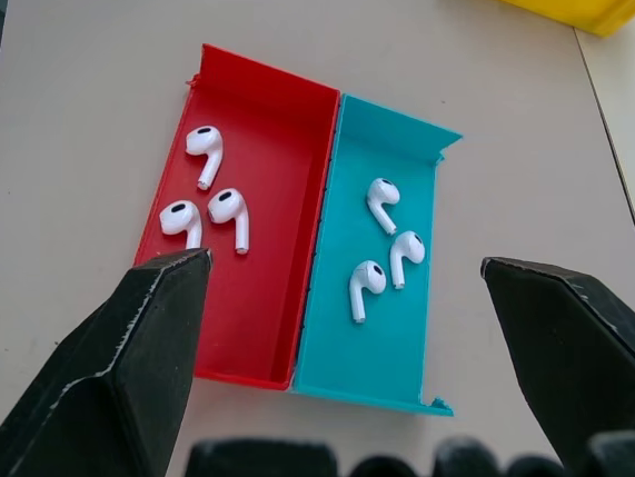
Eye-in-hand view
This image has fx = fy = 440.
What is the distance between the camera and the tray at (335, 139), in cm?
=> 21.4 cm
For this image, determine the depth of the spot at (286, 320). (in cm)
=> 19.8 cm
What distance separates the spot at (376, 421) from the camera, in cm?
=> 20.8 cm
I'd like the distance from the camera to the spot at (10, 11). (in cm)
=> 21.8 cm
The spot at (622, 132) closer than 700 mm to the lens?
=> Yes
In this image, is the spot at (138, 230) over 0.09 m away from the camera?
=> Yes
